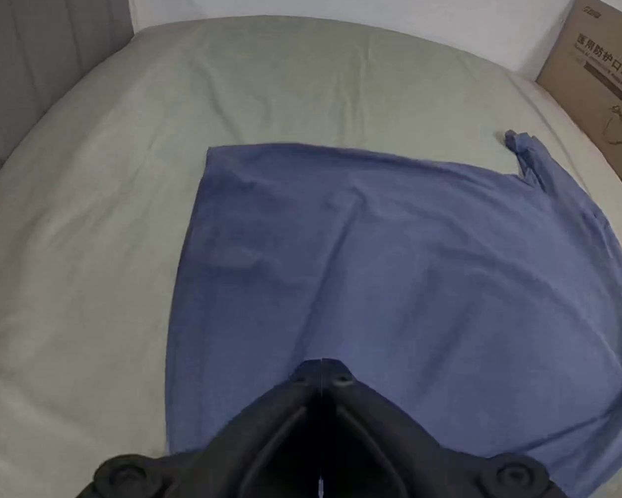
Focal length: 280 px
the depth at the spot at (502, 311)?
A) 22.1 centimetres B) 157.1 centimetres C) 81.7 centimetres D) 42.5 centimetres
A) 22.1 centimetres
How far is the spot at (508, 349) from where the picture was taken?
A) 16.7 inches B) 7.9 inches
B) 7.9 inches
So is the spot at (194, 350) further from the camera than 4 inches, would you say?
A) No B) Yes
B) Yes
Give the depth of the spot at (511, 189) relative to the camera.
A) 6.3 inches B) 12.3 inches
B) 12.3 inches
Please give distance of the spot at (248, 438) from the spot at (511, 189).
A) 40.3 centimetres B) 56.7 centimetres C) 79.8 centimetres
A) 40.3 centimetres
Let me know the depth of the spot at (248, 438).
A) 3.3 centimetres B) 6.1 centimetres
B) 6.1 centimetres
